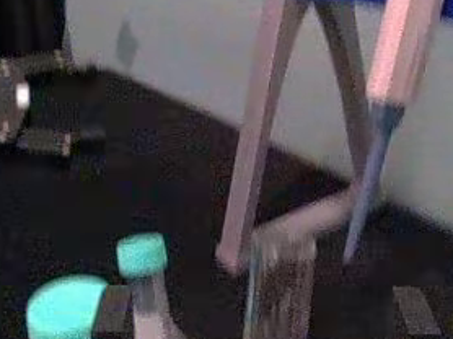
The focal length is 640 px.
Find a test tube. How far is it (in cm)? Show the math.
Pixel: (277, 310)
Opposite edges: (245, 332), (305, 337)
Apparent size = √((305 - 245)² + (337 - 332)²) = 60 px
Physical size ≈ 1.7 cm
Distance from the camera = focal length · physical size / apparent size = 640 · 1.7 / 60 = 18.1 cm
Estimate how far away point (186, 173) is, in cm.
63.9
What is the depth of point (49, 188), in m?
0.619
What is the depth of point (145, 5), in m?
0.861
